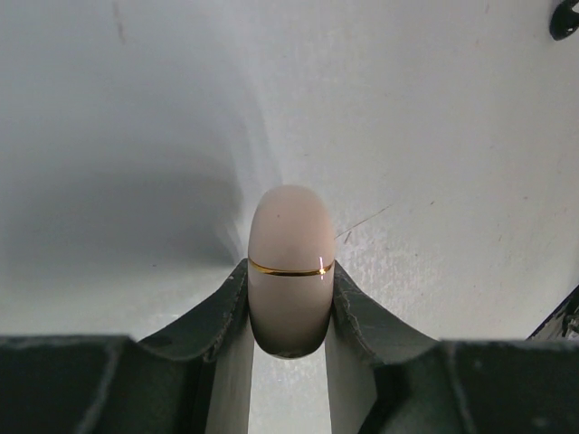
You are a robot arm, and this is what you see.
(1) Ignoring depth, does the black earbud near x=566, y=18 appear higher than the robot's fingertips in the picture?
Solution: yes
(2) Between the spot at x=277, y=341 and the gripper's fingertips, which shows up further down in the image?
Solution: the spot at x=277, y=341
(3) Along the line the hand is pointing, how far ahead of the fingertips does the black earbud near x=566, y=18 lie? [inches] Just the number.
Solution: 5.7
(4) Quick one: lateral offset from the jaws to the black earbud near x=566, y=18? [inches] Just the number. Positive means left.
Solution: -6.1
